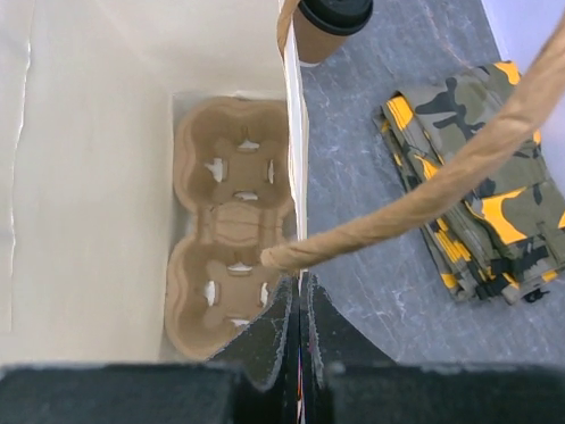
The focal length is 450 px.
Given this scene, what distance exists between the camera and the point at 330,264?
479 mm

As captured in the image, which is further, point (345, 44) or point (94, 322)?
point (345, 44)

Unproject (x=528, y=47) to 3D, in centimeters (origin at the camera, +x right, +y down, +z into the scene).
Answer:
(36.3, -24.4, 63.7)

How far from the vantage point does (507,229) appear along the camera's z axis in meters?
0.52

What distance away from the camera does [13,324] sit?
0.700 ft

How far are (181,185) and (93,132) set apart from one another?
0.273 ft

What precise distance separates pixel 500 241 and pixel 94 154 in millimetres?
440

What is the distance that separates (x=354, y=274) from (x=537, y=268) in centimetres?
23.0

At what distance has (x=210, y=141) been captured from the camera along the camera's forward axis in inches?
14.44

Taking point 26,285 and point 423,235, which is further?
point 423,235

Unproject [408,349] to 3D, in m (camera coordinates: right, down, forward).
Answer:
(0.141, 0.153, 0.484)

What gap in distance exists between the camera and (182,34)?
0.29 meters

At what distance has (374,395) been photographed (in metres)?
0.03

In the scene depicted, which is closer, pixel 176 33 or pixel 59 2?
pixel 59 2

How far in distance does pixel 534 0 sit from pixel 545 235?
0.34 meters

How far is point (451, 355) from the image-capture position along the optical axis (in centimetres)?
50.1

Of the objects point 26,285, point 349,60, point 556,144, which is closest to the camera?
point 26,285

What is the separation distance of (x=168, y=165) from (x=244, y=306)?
0.437 feet

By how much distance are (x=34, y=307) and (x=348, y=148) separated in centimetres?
38.2

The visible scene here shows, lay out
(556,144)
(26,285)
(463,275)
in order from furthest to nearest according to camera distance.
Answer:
(556,144) > (463,275) > (26,285)

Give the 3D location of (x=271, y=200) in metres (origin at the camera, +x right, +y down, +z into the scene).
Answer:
(-0.008, -0.009, 0.352)

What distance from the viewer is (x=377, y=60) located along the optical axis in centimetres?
57.9

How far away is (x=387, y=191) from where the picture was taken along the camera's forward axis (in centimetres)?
52.9
